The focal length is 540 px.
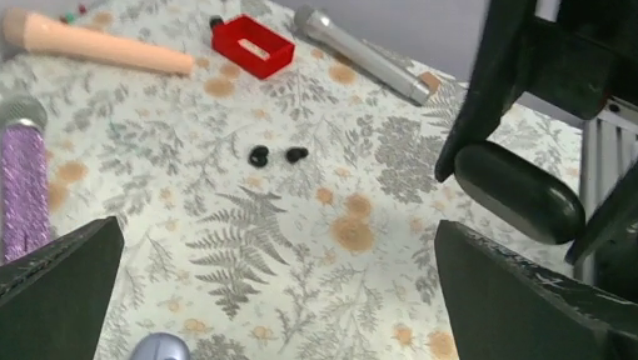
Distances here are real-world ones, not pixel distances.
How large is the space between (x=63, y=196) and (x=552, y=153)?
61.8cm

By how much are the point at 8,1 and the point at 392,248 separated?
21.30 inches

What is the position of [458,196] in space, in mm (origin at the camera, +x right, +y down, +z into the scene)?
(163, 20, 649)

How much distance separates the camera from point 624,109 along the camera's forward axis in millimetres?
276

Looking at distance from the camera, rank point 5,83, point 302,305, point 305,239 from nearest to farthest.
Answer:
1. point 302,305
2. point 305,239
3. point 5,83

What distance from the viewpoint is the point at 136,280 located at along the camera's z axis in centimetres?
47.9

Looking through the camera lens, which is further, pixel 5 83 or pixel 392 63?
pixel 392 63

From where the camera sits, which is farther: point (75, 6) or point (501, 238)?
point (75, 6)

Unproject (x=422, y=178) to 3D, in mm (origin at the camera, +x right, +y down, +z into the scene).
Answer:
(123, -3, 658)

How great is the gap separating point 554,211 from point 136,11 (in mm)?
692

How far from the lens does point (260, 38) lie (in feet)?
2.468

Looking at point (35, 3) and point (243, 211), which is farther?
point (35, 3)

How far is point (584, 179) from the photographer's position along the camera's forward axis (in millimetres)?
726

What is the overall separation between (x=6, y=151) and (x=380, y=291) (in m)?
0.386

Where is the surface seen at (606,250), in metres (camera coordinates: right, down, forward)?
(0.314, 0.077, 0.611)

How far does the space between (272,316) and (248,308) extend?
23 mm

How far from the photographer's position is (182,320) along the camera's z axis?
0.464m

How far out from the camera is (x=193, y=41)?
0.741 m

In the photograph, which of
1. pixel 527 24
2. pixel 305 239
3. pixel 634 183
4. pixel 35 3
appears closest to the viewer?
pixel 634 183

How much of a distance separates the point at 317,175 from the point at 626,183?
1.345 feet

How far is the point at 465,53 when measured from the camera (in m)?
0.836

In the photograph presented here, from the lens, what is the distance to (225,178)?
23.05 inches

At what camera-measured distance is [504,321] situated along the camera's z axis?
0.342ft
